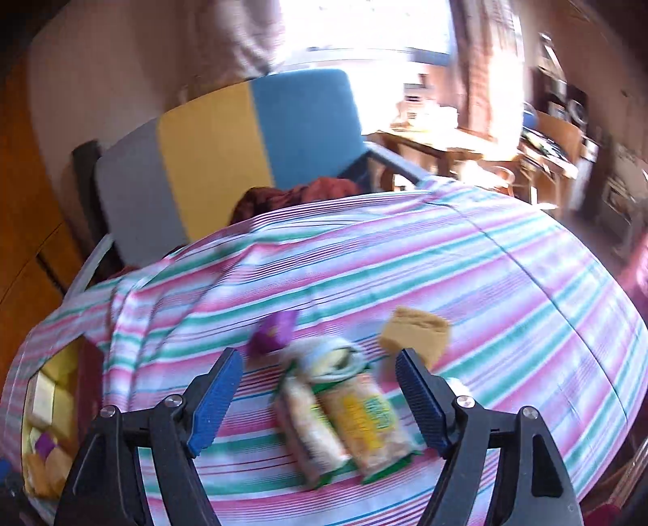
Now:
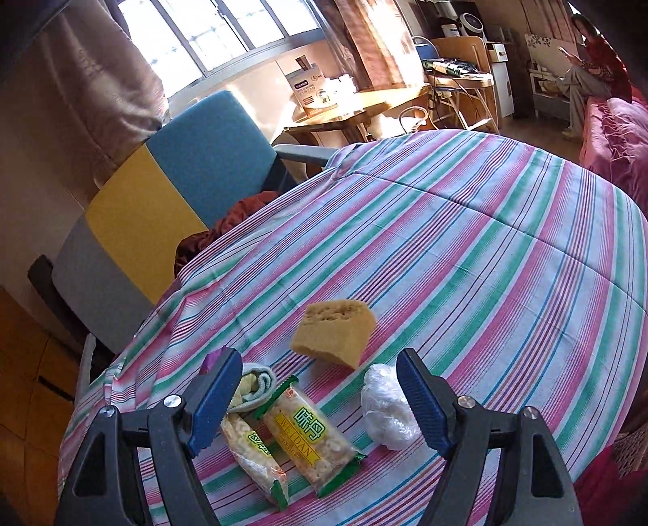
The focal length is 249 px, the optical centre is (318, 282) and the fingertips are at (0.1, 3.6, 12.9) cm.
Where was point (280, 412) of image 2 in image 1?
[350, 394]
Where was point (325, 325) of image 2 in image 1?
[415, 330]
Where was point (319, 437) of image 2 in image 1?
[387, 427]
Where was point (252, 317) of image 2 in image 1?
[327, 292]
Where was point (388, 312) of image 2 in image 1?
[459, 339]
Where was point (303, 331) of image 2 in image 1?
[393, 327]
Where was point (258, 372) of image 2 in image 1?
[352, 350]
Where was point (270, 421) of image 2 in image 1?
[334, 399]
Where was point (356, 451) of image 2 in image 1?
[414, 447]
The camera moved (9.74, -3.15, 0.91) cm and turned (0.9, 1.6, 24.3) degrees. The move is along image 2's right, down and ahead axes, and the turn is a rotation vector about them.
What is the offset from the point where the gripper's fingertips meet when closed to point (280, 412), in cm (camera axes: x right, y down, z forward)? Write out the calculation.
In image 1: (350, 394)
Lens distortion: too large to triangulate
Depth: about 20.2 cm
Right of the camera: about -3.4 cm
Down from the camera: about 11.7 cm
From the fingertips = (right, down, depth) - fingertips = (-3.4, 11.7, 20.2) - (0.1, 3.6, 12.9) = (-3.5, 8.1, 7.3) cm
Is that point where the fingertips would close? no
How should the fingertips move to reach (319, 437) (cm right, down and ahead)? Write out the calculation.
In image 1: (387, 427)
Lens distortion: too large to triangulate
Depth: about 17.1 cm
Right of the camera: about 0.1 cm
Down from the camera: about 12.3 cm
From the fingertips = (right, down, depth) - fingertips = (0.1, 12.3, 17.1) - (0.1, 3.6, 12.9) = (0.0, 8.7, 4.2) cm
Is that point where the fingertips would close? no
